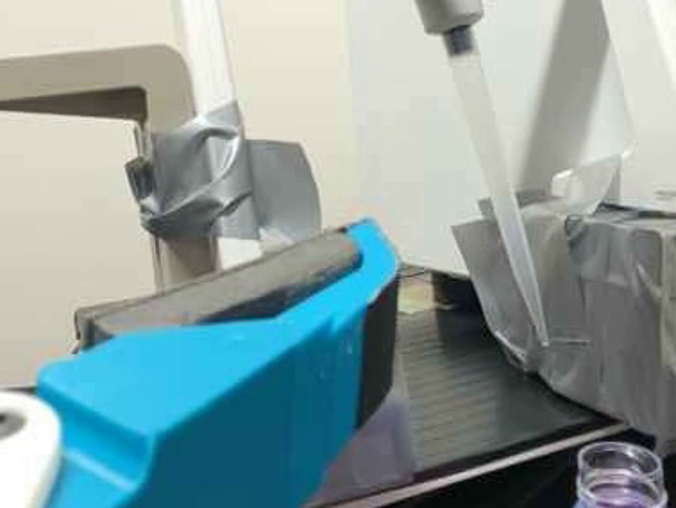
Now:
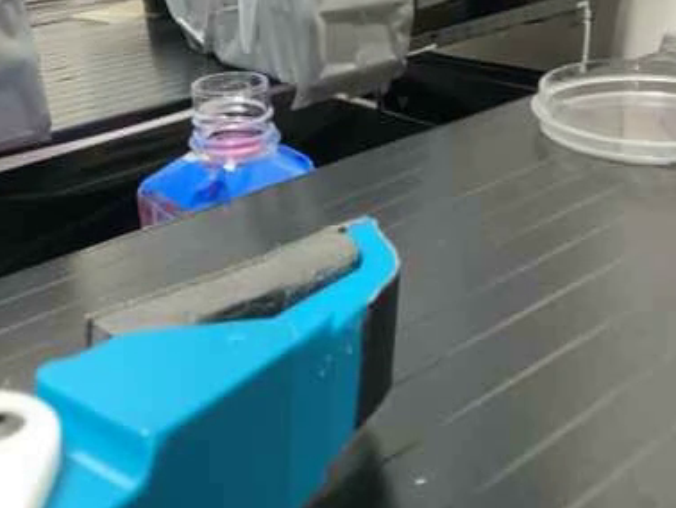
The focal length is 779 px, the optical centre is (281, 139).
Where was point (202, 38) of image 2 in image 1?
[523, 356]
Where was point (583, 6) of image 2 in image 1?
out of view
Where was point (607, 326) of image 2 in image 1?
out of view
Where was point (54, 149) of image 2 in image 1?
[412, 490]
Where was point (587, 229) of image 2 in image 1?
out of view
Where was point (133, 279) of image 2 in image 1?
out of view
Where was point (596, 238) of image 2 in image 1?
out of view
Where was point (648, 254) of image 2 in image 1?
out of view
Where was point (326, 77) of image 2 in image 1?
out of view
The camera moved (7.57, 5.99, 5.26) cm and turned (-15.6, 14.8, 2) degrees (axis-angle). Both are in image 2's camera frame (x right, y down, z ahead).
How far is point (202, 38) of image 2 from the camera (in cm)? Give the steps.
In image 1: (523, 356)
Lens distortion: small
With the camera's turn undone = (523, 356) rotated by (15.6, -14.8, -2) degrees = (312, 128)
Parallax in x = 312 - 202 = 110 px
Pixels from centre = 312 - 281 = 31 px
Depth = (focal length × move right - pixels from centre × move ahead) / parallax = (779 × 7.57 - 31 × 5.26) / 110 = (5897.03 - 163.06) / 110 = 5733.97 / 110 = 52.1 cm
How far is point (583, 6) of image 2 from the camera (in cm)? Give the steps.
In image 1: out of view, so can't triangulate
Estimated depth ≈ 65.3 cm
